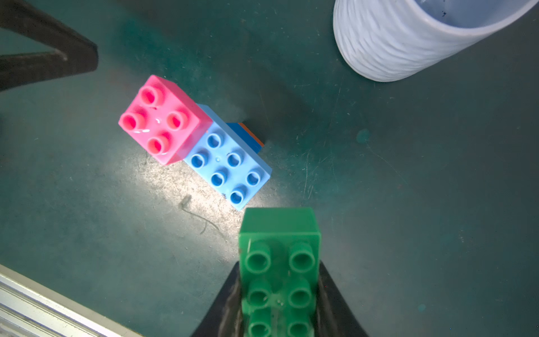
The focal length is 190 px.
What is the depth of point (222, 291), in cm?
6.6
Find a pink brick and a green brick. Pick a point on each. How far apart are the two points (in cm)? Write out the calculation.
Pink brick: at (163, 120), depth ≈ 10.0 cm
Green brick: at (279, 233), depth ≈ 6.9 cm
Offset across the image ≈ 7.6 cm
Depth offset = 10.0 - 6.9 = 3.1 cm
Total distance = √(offset across the image² + depth offset²) = √(7.6² + 3.1²) = 8.2 cm
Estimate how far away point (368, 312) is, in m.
0.232
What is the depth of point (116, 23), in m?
0.185
